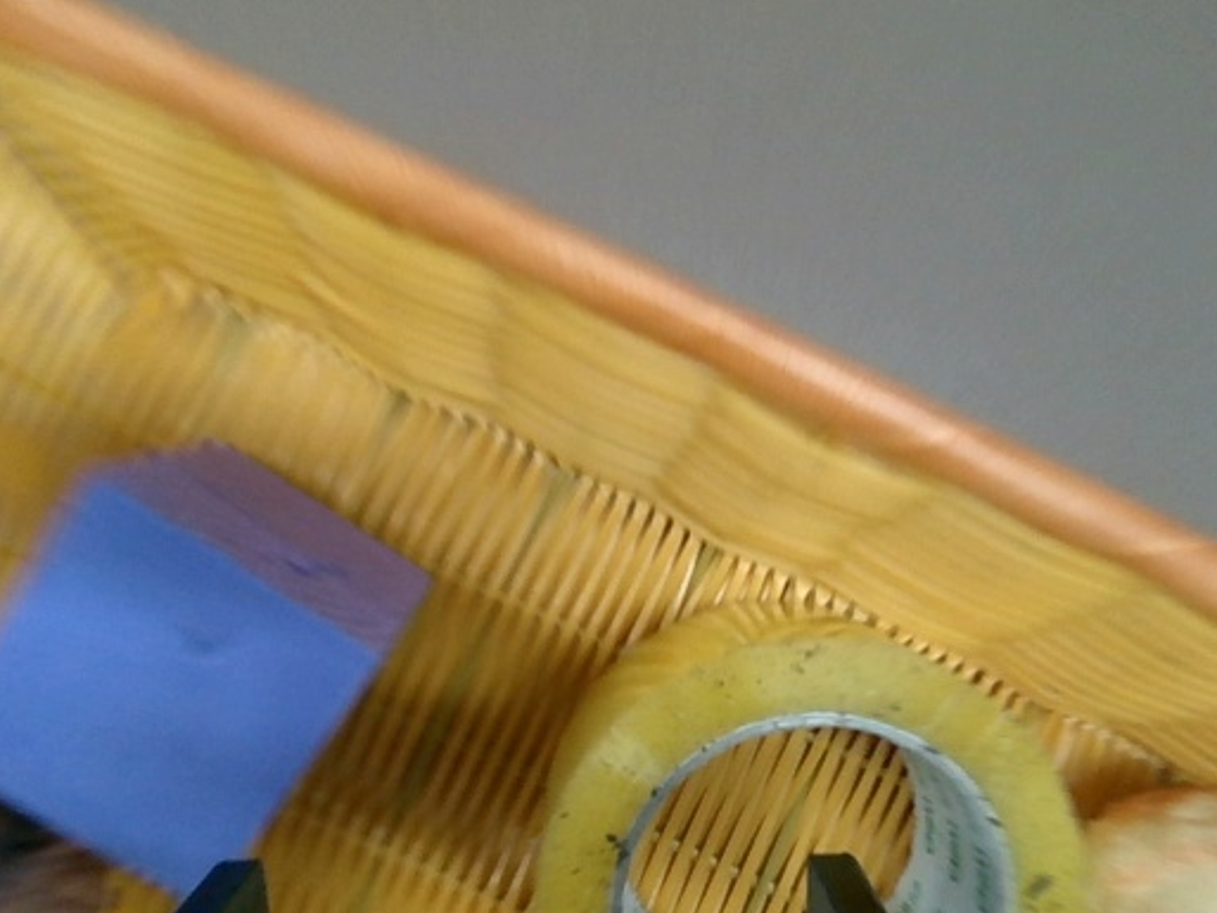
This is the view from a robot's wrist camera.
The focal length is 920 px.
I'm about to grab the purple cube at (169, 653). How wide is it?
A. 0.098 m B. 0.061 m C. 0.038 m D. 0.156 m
B.

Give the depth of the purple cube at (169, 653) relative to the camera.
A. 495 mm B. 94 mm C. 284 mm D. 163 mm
D.

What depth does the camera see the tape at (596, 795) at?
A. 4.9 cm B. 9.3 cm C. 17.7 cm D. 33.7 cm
C.

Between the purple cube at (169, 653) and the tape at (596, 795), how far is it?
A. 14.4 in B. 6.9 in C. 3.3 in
C.

